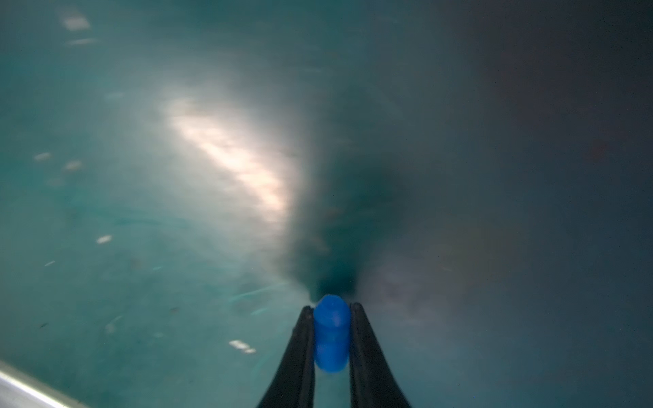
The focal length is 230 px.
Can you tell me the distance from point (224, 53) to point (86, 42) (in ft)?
0.15

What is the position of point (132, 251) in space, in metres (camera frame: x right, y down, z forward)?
(-0.086, 0.025, 0.101)

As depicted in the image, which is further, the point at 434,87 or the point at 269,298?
the point at 269,298

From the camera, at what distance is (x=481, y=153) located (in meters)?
0.08

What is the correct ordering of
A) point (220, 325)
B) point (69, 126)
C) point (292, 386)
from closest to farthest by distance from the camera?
point (292, 386) < point (69, 126) < point (220, 325)

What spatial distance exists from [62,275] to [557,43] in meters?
0.21

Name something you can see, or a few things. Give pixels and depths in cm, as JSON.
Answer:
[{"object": "blue stopper", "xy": [330, 336], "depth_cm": 8.0}]

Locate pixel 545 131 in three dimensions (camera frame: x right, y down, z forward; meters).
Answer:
(0.069, -0.017, 0.073)

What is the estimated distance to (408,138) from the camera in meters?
0.08

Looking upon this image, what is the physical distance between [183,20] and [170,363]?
0.500 feet

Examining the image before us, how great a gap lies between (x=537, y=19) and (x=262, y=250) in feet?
0.37

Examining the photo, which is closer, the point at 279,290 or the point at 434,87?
the point at 434,87

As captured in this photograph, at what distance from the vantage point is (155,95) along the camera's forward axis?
0.254 feet

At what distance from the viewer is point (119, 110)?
80 mm

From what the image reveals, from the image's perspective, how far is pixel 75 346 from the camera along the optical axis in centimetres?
12.5

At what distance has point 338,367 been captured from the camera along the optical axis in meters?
0.09

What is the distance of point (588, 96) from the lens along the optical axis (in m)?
0.07

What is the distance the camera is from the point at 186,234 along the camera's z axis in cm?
9.5
